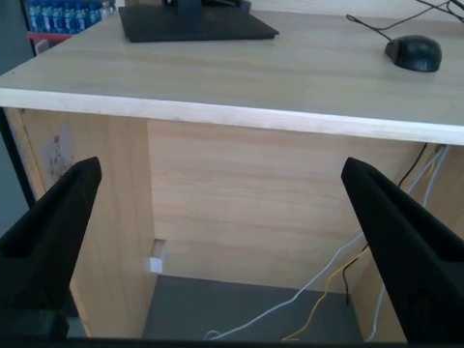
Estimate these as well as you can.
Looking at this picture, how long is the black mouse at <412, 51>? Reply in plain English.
The object referred to as the black mouse at <412, 51> is roughly 6.6 cm long.
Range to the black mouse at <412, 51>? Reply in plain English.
Measured from the camera, the black mouse at <412, 51> is 37.6 cm away.
